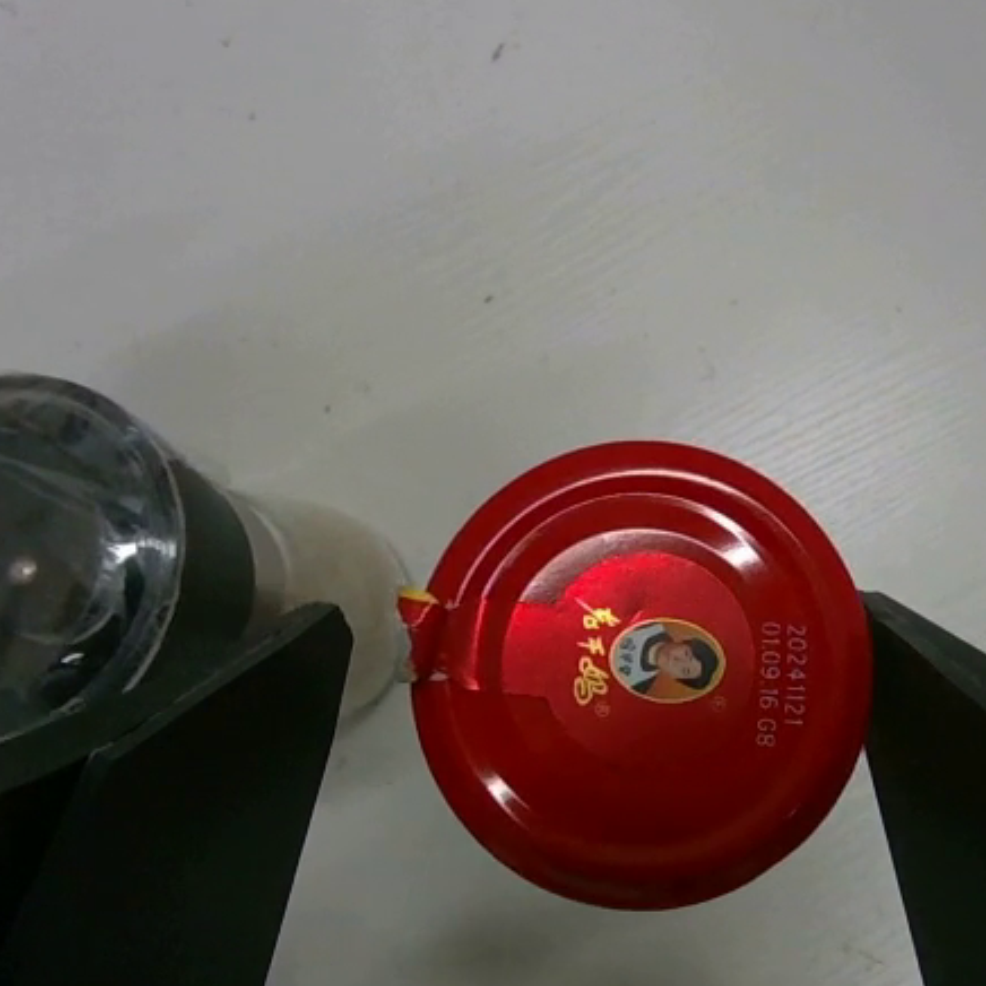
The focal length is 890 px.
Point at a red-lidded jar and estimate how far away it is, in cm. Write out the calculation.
Location: (643, 641)
Edges: (478, 838), (805, 512)
Apparent size = √((805 − 478)² + (838 − 512)²) = 462 px
Actual size ≈ 6.5 cm
Depth = focal length × actual size ÷ apparent size = 890 × 6.5 ÷ 462 = 12.5 cm
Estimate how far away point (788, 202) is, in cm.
28.7
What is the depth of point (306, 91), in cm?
30.4
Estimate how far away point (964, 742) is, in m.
0.098
